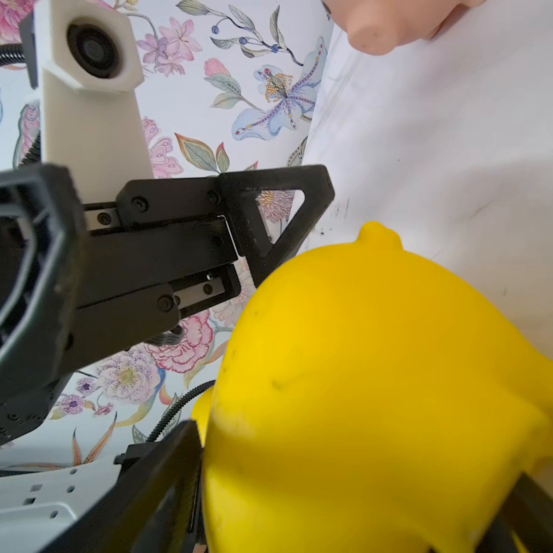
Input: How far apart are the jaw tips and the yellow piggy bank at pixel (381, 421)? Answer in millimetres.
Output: 36 millimetres
